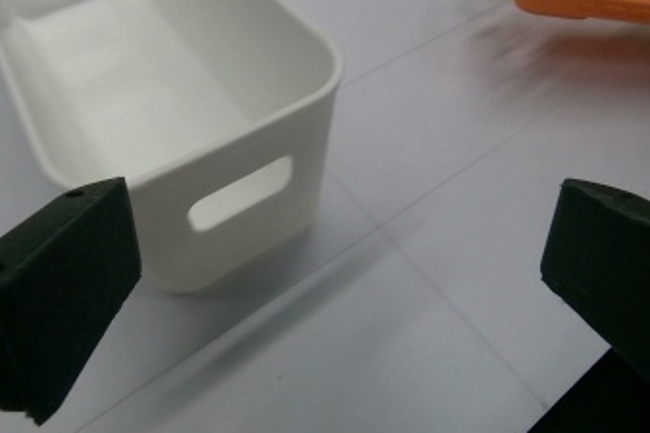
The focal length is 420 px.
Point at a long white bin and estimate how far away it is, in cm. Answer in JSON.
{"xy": [174, 89], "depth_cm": 25.9}
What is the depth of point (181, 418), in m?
0.169
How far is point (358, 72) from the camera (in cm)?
27.1
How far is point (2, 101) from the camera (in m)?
0.257
